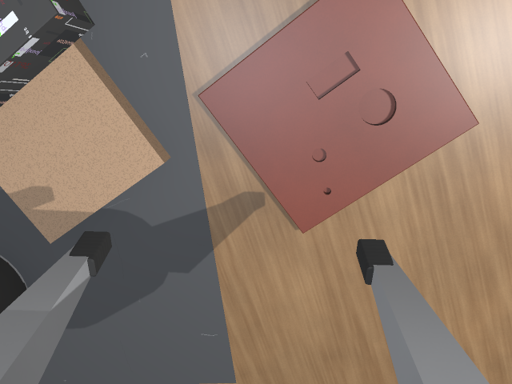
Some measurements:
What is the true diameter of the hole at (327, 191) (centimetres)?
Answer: 0.4
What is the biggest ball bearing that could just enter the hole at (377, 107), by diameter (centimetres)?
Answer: 2.0
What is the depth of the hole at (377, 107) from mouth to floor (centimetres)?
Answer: 0.4
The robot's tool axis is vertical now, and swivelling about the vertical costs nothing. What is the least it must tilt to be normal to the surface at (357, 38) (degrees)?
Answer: 0
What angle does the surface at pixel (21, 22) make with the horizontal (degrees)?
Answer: 10
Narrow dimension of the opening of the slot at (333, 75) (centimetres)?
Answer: 1.2
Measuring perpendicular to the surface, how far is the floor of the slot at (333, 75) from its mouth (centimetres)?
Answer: 0.4
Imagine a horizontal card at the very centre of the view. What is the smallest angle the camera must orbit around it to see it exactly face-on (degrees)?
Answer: 20
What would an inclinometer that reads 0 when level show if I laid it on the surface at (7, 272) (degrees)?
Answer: 90
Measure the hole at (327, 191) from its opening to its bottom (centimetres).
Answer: 0.4
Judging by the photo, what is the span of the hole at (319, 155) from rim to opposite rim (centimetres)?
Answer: 0.8
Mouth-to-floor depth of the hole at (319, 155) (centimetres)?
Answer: 0.3
